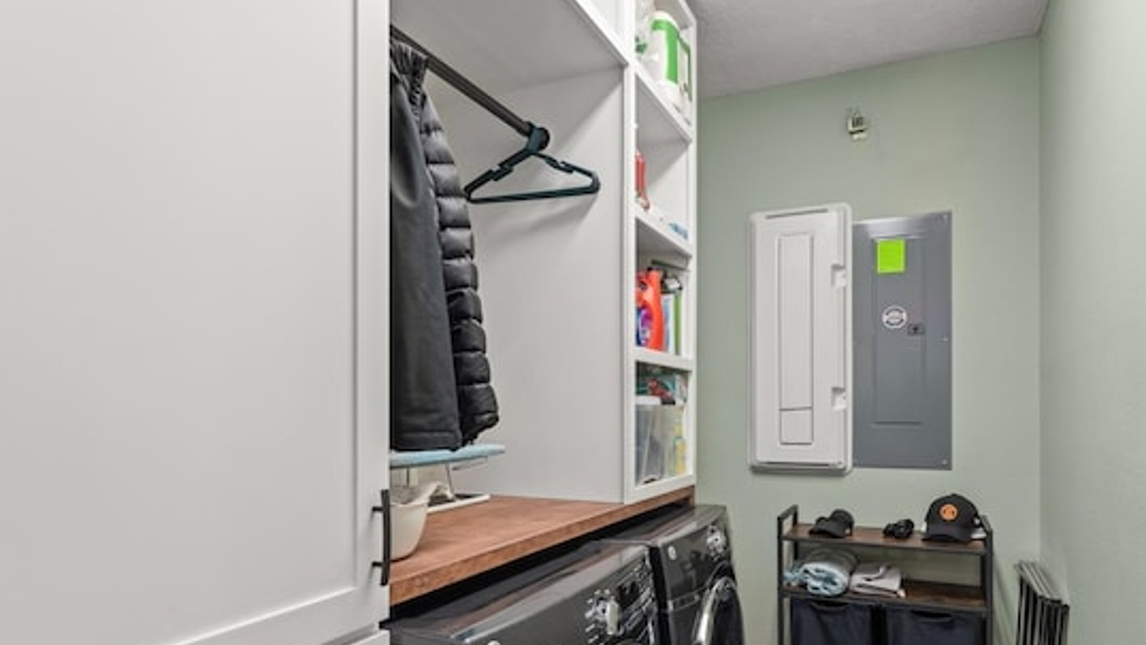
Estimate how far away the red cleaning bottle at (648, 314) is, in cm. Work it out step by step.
Endpoints: (648, 268), (653, 350)
Physical span ≈ 25.6 cm
Apparent span = √((653 - 648)² + (350 - 268)²) = 82 px
Focal length ≈ 650 px
Depth = focal length · physical span / apparent span = 650 · 25.6 / 82 = 202.9 cm
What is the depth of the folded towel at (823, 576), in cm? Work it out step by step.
Endpoints: (784, 573), (852, 573)
Physical span ≈ 26.0 cm
Apparent span = 852 - 784 = 68 px
Depth = focal length · physical span / apparent span = 650 · 26.0 / 68 = 248.5 cm
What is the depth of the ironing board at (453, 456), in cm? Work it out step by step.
Endpoints: (388, 462), (505, 450)
Physical span ≈ 19.2 cm
Apparent span = √((505 - 388)² + (462 - 450)²) = 118 px
Depth = focal length · physical span / apparent span = 650 · 19.2 / 118 = 105.8 cm
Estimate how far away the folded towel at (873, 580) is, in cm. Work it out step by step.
Endpoints: (850, 577), (902, 582)
Physical span ≈ 19.7 cm
Apparent span = √((902 - 850)² + (582 - 577)²) = 52 px
Depth = focal length · physical span / apparent span = 650 · 19.7 / 52 = 246.2 cm
